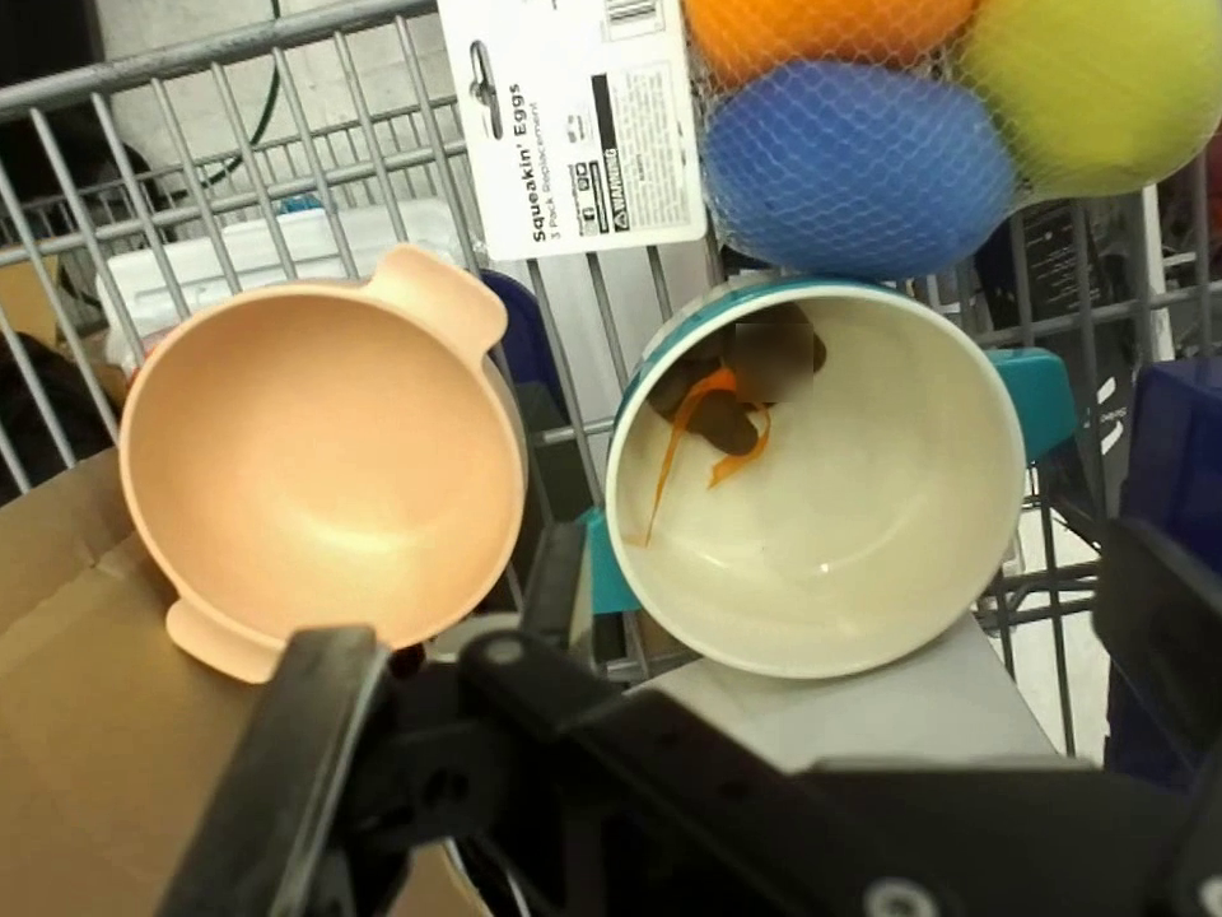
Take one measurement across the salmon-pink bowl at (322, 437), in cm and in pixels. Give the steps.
True size ≈ 12.1 cm
Opposite edges: (136, 524), (517, 413)
Size in the image = √((517 - 136)² + (524 - 413)²) = 397 px
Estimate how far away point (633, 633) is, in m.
0.364
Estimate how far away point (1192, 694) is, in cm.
13.5
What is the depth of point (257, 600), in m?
0.305
